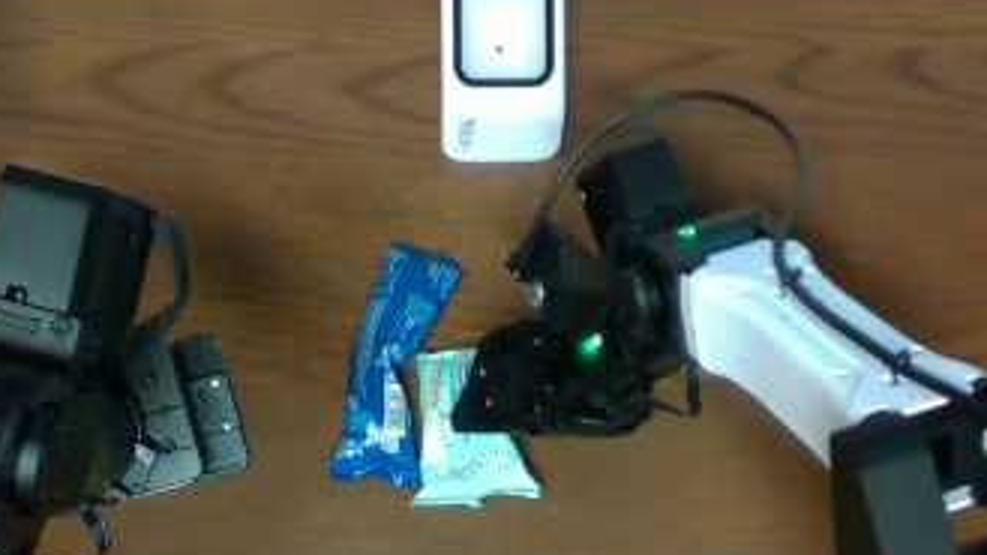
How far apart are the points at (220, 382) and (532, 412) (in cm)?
26.3
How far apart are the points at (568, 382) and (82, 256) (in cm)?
41.5
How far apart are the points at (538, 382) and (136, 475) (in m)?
0.307
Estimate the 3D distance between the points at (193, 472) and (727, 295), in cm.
26.9
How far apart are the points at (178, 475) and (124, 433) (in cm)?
4.5
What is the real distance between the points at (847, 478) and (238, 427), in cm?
26.9
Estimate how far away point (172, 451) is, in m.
0.612
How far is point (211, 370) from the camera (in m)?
0.637
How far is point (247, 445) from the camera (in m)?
0.631
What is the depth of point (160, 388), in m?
0.611
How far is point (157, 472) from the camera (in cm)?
61.3
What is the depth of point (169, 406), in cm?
61.2
